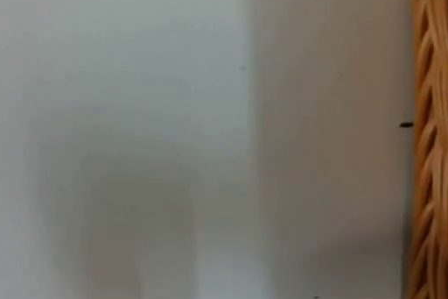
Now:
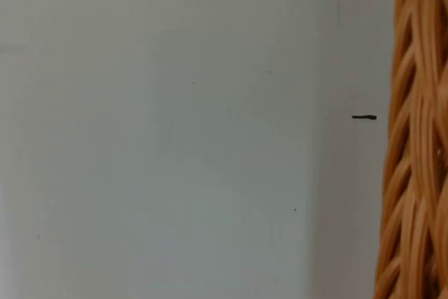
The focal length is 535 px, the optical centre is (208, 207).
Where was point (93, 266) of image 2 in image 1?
out of view
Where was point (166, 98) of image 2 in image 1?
[76, 153]
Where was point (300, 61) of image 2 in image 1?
[317, 50]
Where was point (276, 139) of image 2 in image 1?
[290, 191]
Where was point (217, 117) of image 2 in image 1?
[178, 172]
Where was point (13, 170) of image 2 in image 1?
out of view
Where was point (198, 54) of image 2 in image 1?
[124, 63]
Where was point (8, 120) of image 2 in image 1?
out of view
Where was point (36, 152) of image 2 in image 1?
out of view
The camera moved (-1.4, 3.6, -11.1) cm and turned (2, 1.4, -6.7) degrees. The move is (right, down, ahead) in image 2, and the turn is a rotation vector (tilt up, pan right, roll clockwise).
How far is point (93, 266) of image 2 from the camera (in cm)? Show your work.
In image 1: out of view, so can't triangulate
Depth by eye ≈ 24.3 cm
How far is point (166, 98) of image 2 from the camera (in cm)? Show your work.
In image 1: (76, 153)
Lens distortion: small
Without the rotation = (76, 153) rotated by (-2, -1.4, 6.7) degrees = (69, 156)
Shift in x = 69 − 166 = -97 px
Pixels from centre = 69 − 208 = -139 px
Depth = (focal length × move right − pixels from centre × move ahead) ÷ shift = (535 × (-1.4) − (-139) × (-11.1)) ÷ (-97) = (-749 − 1542.9) ÷ (-97) = -2291.9 ÷ (-97) = 23.6 cm
